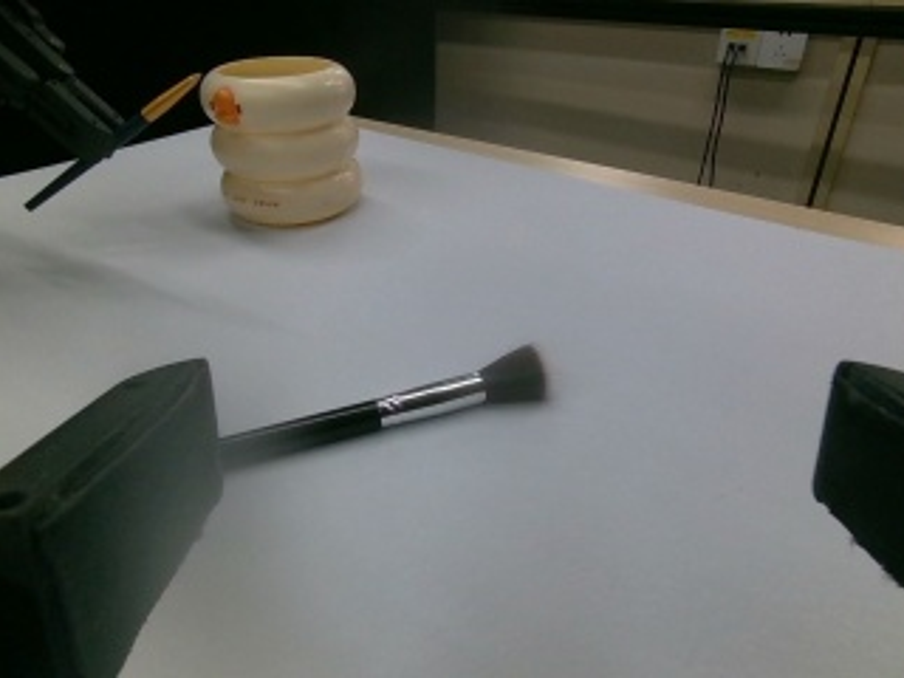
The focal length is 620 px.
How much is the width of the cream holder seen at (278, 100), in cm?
I'd estimate 9.5 cm.
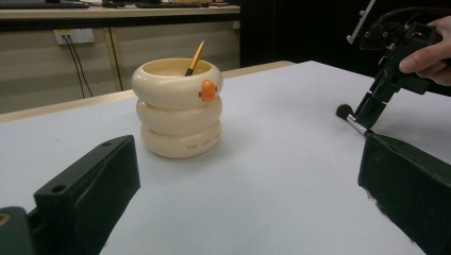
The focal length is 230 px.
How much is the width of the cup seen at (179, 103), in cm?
I'd estimate 9.6 cm.
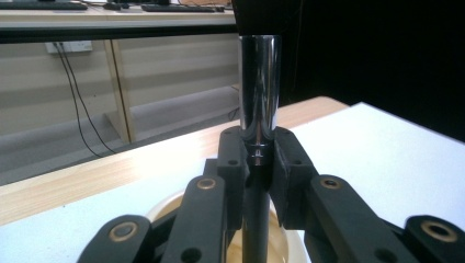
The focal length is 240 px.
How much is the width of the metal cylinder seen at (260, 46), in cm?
I'd estimate 1.3 cm.
